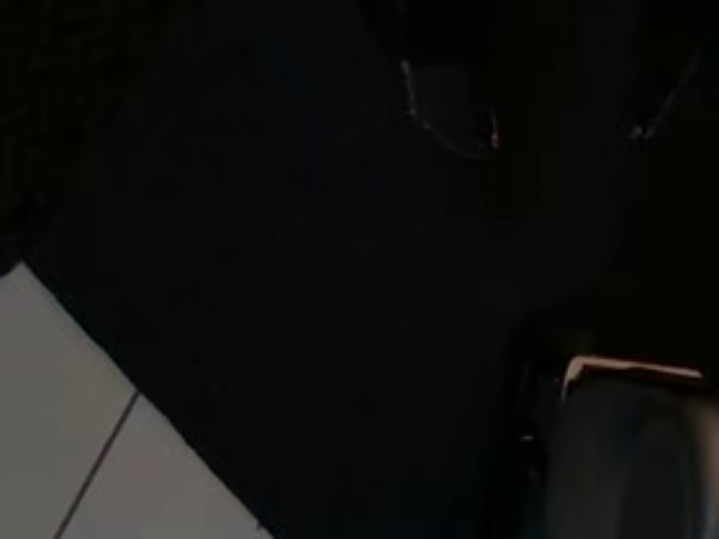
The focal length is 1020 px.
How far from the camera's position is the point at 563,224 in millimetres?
622

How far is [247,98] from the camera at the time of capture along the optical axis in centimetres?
63.1

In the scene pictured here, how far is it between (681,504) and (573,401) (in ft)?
0.40

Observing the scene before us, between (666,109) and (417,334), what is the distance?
19.52 inches

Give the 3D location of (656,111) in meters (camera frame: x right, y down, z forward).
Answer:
(0.030, -0.016, 0.100)

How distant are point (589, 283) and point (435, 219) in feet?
0.33

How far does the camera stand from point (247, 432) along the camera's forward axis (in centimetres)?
56.9

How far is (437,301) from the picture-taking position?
599 mm

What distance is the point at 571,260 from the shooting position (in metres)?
0.61

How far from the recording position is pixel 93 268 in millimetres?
585

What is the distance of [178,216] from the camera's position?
1.968 feet

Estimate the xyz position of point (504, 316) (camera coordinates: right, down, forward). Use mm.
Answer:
(87, 28, 599)

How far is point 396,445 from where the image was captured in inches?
22.58

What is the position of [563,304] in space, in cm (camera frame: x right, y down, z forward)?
(12.4, 2.1, 60.5)

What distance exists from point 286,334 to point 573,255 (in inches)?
7.10

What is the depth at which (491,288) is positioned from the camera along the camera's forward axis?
0.60 metres

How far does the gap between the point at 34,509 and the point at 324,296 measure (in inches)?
7.42

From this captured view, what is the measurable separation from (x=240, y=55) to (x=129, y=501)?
27.5 centimetres
